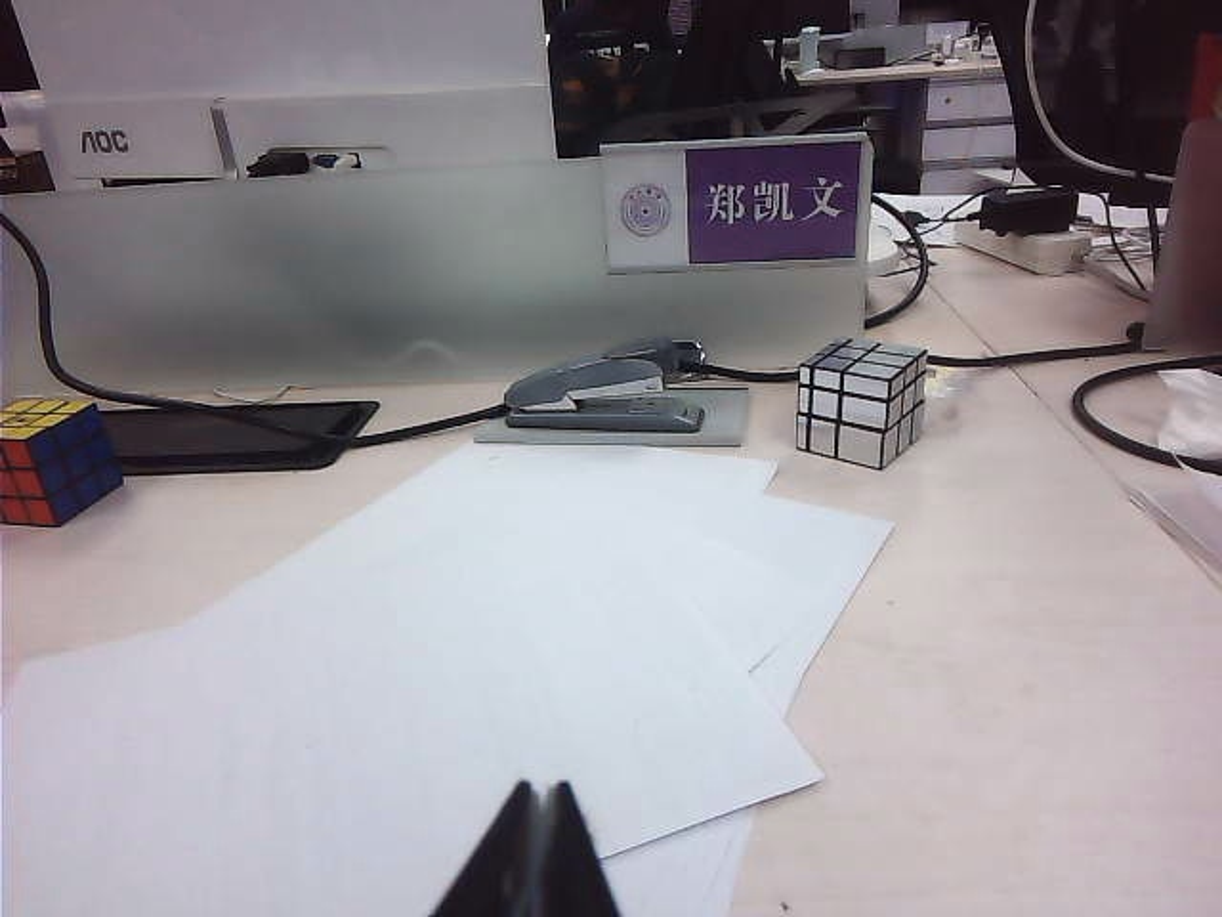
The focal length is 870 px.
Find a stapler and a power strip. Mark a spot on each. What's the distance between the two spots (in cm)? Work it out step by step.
Stapler: pixel (613, 390), depth: about 58.0 cm
Power strip: pixel (1051, 253), depth: about 84.4 cm
Difference across the image: about 44.7 cm
Depth difference = 84.4 - 58.0 = 26.4 cm
Straight-line distance = sqrt(difference across the image^2 + depth difference^2) = sqrt(44.7^2 + 26.4^2) = 51.9 cm
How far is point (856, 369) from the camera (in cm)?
50.7
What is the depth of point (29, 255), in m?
0.628
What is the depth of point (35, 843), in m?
0.307
